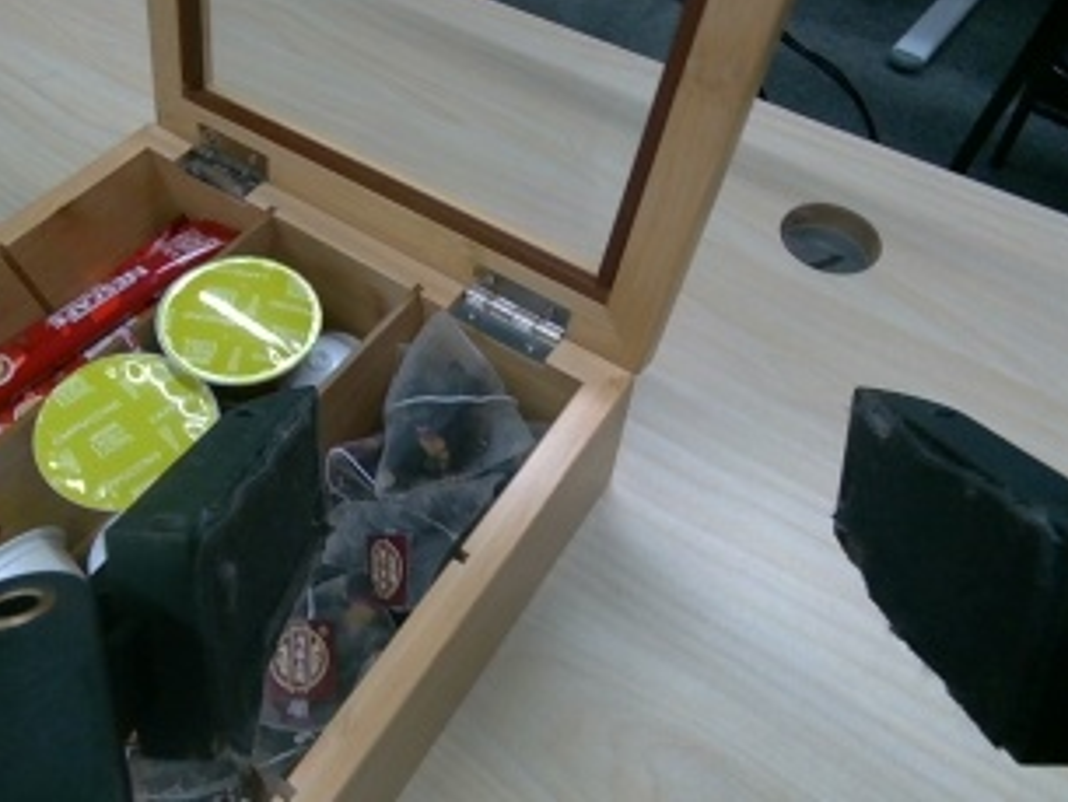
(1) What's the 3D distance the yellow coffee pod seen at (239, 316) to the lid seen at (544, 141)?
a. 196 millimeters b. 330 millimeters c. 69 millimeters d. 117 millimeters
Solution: d
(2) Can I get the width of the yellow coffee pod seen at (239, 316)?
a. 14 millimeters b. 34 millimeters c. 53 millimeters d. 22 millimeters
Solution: c
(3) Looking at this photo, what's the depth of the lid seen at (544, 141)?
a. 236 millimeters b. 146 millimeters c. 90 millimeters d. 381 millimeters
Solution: a
